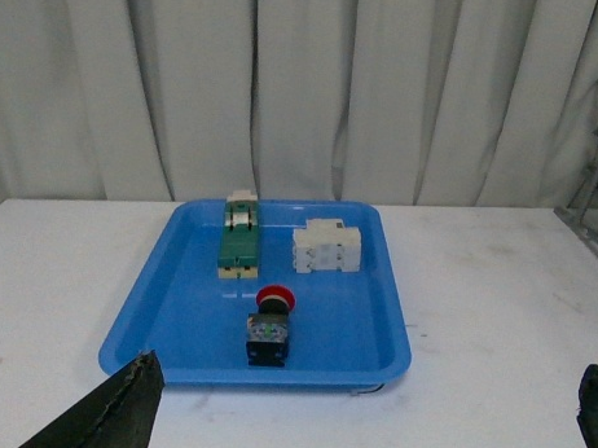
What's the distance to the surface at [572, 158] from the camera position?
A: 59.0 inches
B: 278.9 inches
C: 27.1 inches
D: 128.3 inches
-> C
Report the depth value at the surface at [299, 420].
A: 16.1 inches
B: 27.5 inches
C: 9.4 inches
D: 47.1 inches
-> A
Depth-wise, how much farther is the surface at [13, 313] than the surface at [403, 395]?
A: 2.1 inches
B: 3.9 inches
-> B
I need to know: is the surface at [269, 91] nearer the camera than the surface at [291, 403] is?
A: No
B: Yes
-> A
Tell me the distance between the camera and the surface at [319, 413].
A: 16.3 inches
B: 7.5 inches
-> A
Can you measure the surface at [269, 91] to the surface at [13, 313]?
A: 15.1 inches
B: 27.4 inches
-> A
